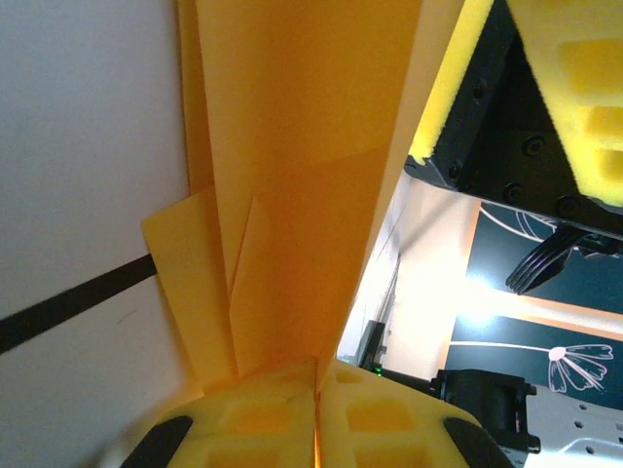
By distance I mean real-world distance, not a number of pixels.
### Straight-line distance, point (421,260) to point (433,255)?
2.1 cm

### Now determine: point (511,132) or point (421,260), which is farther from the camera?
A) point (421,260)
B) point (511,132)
A) point (421,260)

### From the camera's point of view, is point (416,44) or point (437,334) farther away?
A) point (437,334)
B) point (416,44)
A) point (437,334)

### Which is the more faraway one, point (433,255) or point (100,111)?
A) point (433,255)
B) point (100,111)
A) point (433,255)

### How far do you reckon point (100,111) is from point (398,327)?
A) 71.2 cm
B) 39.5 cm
A) 71.2 cm

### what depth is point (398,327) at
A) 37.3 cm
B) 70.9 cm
B) 70.9 cm

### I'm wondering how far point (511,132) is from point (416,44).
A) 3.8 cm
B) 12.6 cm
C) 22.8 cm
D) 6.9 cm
D) 6.9 cm

